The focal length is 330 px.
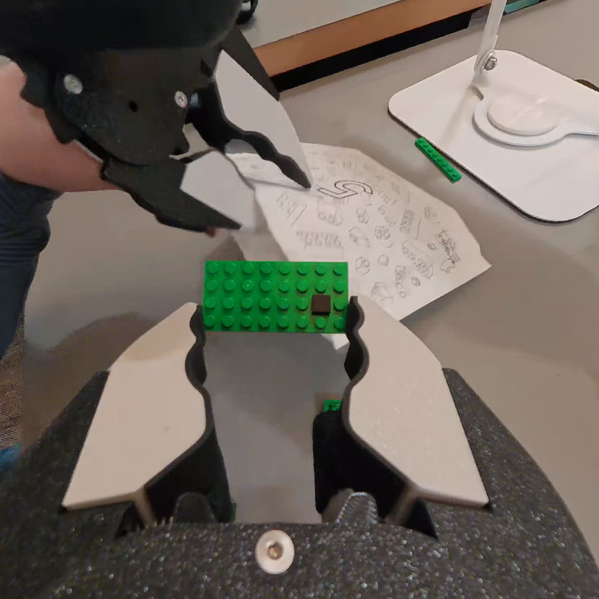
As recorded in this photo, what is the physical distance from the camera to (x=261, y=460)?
20.2cm

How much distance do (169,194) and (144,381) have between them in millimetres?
103

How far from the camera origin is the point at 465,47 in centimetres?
43.3

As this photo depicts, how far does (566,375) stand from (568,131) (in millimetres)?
239

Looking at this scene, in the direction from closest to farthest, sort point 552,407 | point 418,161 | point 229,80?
1. point 229,80
2. point 552,407
3. point 418,161

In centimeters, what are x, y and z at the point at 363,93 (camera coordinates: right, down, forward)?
(7.1, -23.3, 40.4)

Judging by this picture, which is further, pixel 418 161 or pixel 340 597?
pixel 418 161

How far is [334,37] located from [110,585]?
1.636ft

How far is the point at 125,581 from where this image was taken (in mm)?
42

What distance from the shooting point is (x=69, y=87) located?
119 mm

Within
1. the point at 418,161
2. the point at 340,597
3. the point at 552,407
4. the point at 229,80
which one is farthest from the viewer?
the point at 418,161

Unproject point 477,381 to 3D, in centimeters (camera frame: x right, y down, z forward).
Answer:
(11.8, 5.7, 22.2)

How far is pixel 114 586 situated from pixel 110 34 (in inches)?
4.68

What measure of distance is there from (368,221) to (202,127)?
0.119 m

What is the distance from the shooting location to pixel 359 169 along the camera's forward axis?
26.9cm

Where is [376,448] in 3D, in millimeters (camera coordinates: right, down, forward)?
(16, 32, 67)

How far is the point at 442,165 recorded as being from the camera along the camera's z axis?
1.070ft

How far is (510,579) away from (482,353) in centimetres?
20.6

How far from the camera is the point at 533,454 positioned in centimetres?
19.7

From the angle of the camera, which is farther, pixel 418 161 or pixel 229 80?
pixel 418 161

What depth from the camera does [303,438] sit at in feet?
0.683

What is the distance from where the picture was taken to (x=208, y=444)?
2.67 inches
